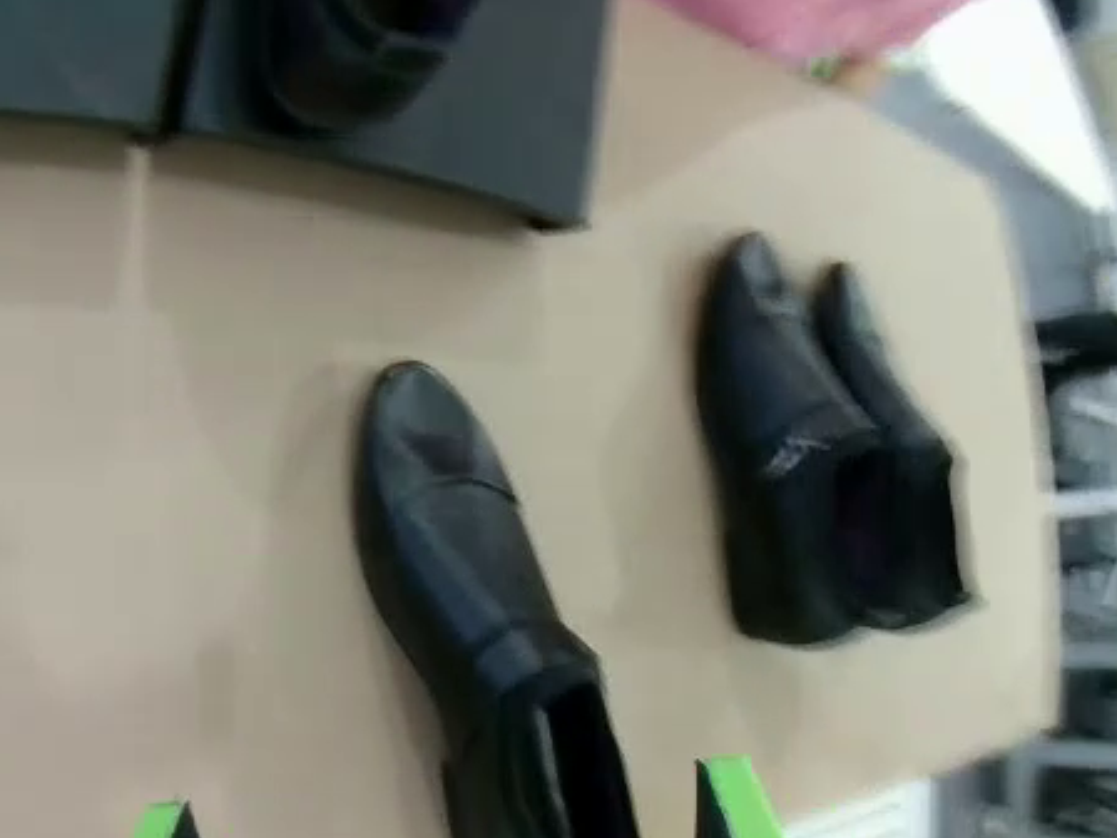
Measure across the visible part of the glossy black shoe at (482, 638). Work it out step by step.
True size ≈ 7.3 cm
Edges: (410, 663), (556, 614)
Size in the image = √((556 - 410)² + (663 - 614)²) = 154 px
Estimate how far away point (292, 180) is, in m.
0.433
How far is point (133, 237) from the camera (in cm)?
39.2
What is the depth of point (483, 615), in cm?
39.3
